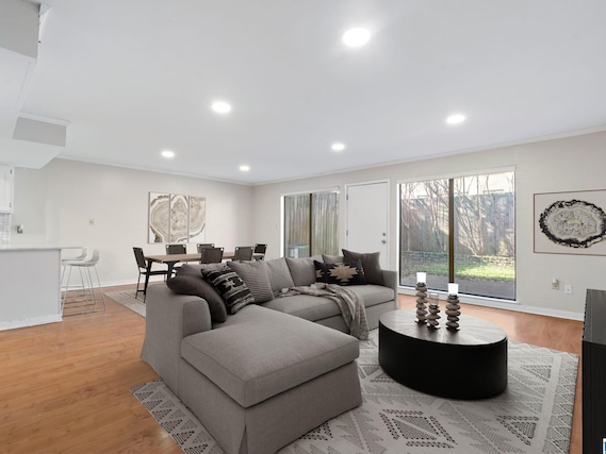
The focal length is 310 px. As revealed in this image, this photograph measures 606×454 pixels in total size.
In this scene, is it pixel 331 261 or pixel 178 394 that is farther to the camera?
pixel 331 261

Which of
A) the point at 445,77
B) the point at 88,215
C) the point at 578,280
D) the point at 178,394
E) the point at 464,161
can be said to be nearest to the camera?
the point at 178,394

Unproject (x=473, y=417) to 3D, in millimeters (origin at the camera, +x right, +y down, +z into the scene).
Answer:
(1053, 1178, 1944)

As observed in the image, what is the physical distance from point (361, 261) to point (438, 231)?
88.9 inches

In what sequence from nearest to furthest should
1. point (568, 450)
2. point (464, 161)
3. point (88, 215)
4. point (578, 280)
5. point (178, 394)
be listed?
point (568, 450) → point (178, 394) → point (578, 280) → point (464, 161) → point (88, 215)

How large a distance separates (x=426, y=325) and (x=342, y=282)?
4.55ft

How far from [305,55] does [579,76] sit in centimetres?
235

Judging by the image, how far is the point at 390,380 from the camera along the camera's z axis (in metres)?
2.41

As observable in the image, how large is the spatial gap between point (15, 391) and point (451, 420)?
2.94 metres

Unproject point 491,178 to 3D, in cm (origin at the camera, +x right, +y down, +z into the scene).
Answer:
(310, -80, 517)

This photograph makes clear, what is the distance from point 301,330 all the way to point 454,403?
3.71 feet

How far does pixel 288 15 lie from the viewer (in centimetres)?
194

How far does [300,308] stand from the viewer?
2.92m

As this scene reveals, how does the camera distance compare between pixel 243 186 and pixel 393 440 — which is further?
pixel 243 186

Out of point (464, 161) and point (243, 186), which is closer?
point (464, 161)

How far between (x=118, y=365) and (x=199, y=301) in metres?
1.15

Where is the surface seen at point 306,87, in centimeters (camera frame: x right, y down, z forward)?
(3, -130, 293)

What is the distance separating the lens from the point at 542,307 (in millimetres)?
4424

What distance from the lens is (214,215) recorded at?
811cm

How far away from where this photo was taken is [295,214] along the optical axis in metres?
8.22

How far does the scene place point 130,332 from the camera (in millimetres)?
3512

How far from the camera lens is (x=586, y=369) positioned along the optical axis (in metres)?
1.35

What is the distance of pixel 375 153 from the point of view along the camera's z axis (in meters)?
5.43
